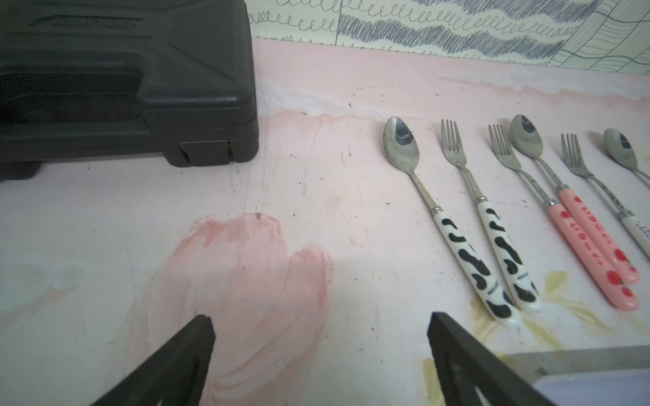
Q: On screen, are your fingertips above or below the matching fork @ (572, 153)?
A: Below
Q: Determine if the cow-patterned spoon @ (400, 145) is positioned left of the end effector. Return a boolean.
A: False
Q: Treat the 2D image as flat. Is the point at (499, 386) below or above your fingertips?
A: Below
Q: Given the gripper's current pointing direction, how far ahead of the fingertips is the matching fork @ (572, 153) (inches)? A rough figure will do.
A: 8 in
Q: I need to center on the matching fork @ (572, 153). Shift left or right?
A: Right
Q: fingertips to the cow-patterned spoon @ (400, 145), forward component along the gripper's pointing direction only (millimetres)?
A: 156 mm
